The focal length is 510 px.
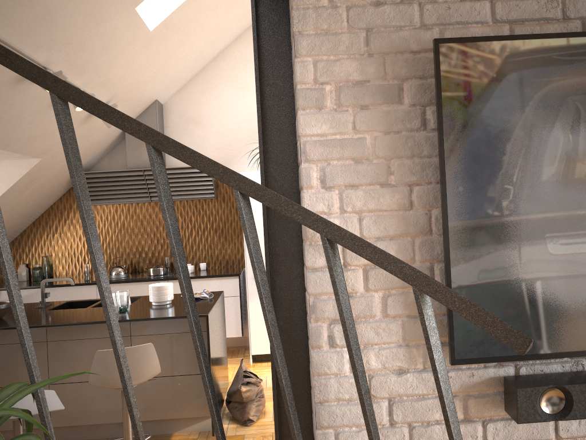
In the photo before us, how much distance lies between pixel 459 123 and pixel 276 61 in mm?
578

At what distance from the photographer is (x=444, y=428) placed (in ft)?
4.47

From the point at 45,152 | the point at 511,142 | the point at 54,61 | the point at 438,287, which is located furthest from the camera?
the point at 45,152

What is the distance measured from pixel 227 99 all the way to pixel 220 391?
11.5 ft

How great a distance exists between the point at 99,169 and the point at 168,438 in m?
3.47

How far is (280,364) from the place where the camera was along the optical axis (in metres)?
1.28

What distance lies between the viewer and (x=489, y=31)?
139 centimetres

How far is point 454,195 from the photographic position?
1.30 m

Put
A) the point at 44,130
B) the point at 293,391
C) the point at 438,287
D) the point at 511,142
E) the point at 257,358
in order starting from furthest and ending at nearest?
the point at 257,358 → the point at 44,130 → the point at 293,391 → the point at 511,142 → the point at 438,287

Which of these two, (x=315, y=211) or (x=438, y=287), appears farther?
(x=315, y=211)

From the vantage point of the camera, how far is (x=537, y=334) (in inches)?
51.5

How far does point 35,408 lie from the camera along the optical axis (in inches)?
105

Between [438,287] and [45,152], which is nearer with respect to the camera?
[438,287]

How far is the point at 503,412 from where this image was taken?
4.49ft

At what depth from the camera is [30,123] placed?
4067mm

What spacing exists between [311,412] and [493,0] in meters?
1.29

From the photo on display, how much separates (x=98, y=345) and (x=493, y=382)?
3.08 metres

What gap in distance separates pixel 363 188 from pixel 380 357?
456 mm

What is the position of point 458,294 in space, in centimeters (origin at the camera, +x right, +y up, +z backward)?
(37, -22, -114)

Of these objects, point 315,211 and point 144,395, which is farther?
point 144,395

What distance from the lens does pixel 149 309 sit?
12.0 feet

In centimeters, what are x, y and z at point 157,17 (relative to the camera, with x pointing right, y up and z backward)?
(-116, 155, -434)

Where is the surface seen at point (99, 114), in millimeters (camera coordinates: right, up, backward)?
(-487, 211, -1274)
